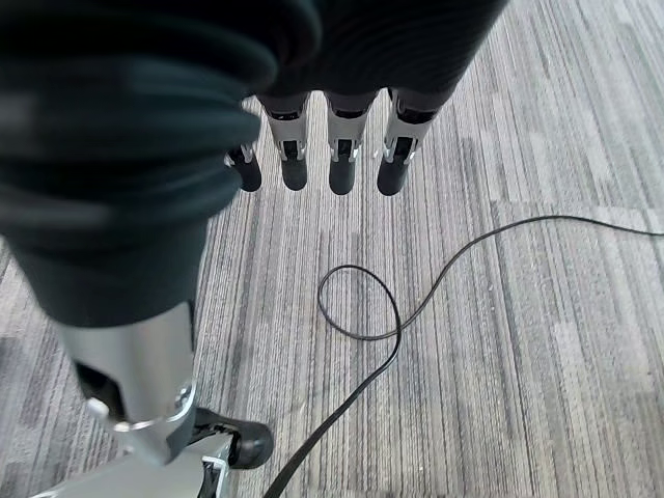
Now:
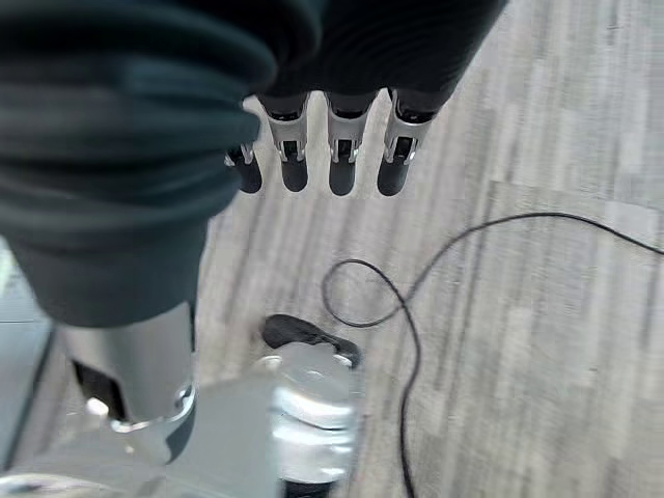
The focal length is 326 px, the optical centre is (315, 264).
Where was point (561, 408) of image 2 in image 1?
[637, 424]
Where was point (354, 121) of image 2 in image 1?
on the gripper
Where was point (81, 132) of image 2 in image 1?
on the gripper
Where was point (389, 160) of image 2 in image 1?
on the gripper
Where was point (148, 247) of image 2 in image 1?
on the gripper
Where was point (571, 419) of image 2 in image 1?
[649, 434]
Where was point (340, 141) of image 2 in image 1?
on the gripper
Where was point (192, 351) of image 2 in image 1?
on the gripper
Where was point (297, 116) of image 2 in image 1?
on the gripper
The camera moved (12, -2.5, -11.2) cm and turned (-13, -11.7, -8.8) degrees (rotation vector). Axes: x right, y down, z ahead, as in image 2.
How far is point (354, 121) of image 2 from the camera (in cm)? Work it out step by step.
Match in image 1: it moves with the camera, so can't triangulate
Depth by eye ≈ 13.6 cm
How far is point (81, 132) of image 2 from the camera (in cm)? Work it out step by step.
Match in image 1: it moves with the camera, so can't triangulate
Depth by eye ≈ 4.5 cm
